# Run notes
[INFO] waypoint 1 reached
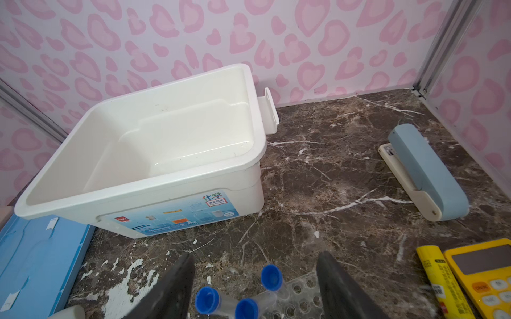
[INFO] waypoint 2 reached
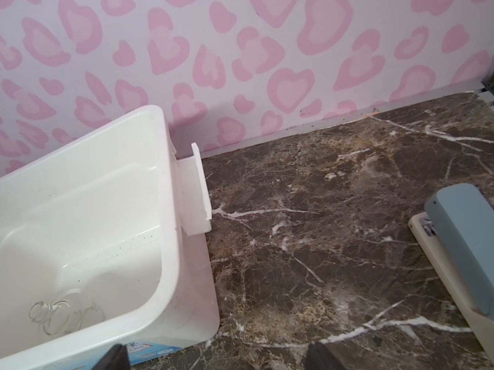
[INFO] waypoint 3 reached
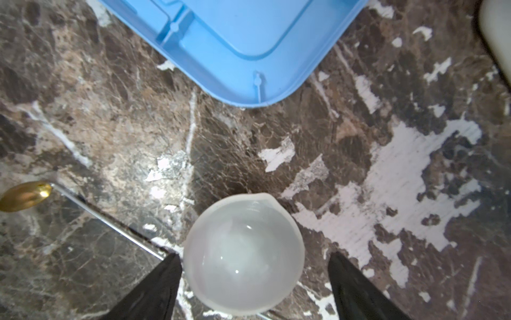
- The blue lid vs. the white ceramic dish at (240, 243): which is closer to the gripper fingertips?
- the white ceramic dish
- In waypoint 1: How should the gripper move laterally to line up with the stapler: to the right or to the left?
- right
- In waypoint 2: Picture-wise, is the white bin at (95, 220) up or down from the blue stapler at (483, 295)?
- up
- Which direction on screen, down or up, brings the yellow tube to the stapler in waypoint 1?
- up
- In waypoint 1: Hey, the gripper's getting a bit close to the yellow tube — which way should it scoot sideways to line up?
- right
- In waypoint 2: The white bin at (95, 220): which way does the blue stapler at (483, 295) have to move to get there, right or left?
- left
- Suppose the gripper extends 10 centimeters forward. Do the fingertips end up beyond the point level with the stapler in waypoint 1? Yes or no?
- no
